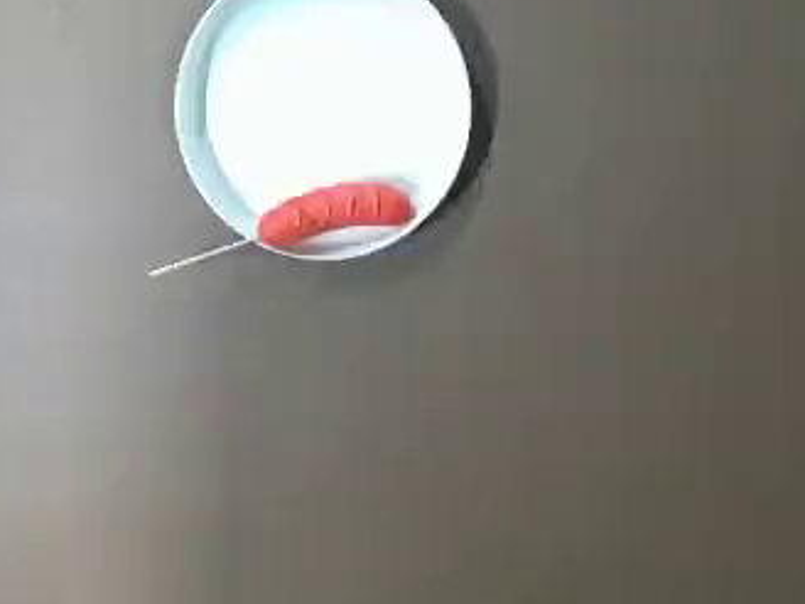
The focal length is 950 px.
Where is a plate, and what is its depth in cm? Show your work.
Pixel: (322, 74)
Edge pixels: (175, 106), (469, 106)
Span in pixels = 469 - 175 = 294 px
Physical span ≈ 18.5 cm
Depth = focal length × physical span / span in pixels = 950 × 18.5 / 294 = 59.8 cm
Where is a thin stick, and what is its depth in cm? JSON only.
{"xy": [234, 246], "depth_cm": 63.0}
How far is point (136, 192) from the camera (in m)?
0.630
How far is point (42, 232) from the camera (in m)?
0.642
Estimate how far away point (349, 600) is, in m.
0.692
